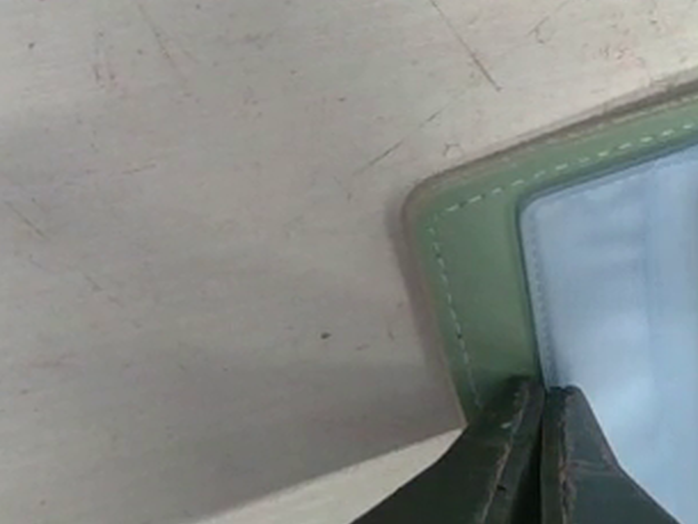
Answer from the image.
The spot at 417,241 sits 127 millimetres from the camera.
Looking through the camera, the spot at 651,115 is about 126 millimetres away.
Comparing how far the spot at 383,397 and the spot at 85,172 are from the camera, the farther is the spot at 383,397.
Along the camera's viewing axis, the spot at 522,392 is 133 millimetres out.
The range from the camera to the spot at 518,65 is 118 millimetres.
Looking through the camera, the spot at 673,126 is about 127 millimetres away.
Going straight from the spot at 417,241 to the spot at 522,392 covers 26 millimetres.
Measured in 3D, the distance from the spot at 383,397 to the spot at 651,115 is 54 millimetres.
